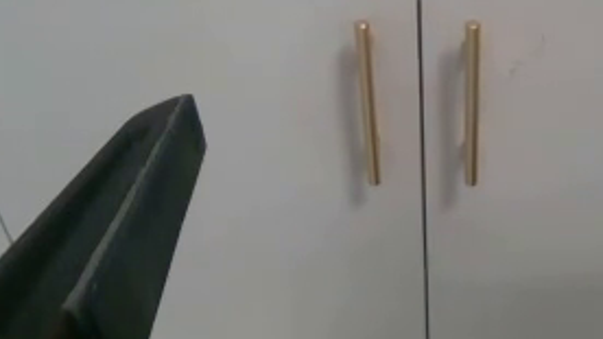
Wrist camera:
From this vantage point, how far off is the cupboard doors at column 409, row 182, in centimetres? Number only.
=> 59
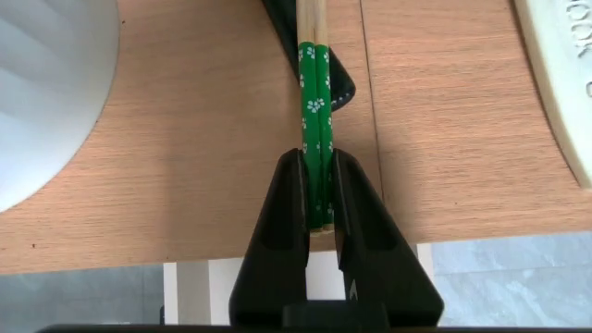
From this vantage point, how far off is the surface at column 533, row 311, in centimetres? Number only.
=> 81
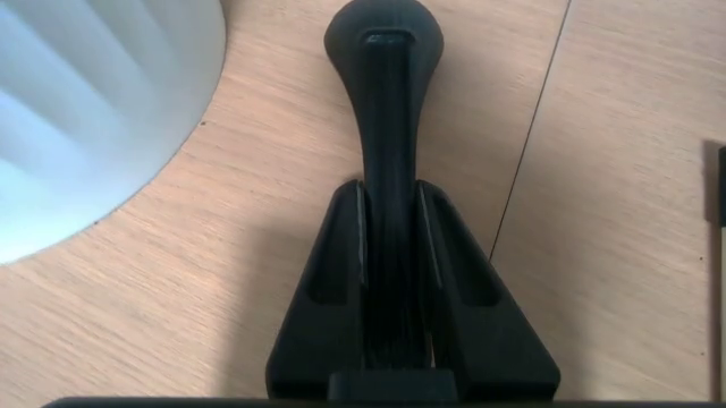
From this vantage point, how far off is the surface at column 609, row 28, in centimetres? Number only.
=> 15
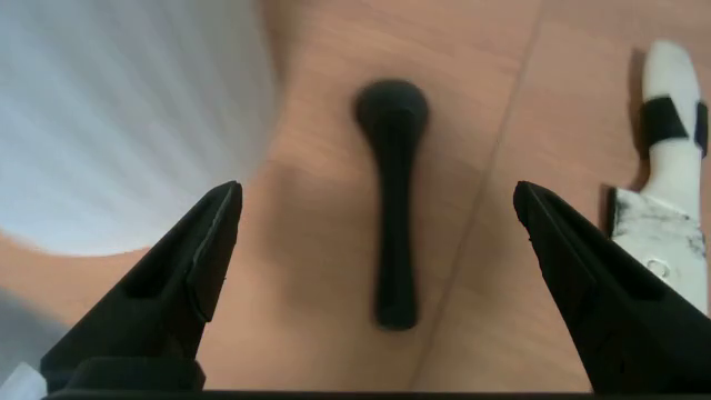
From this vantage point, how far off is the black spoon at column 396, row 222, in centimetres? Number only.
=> 17
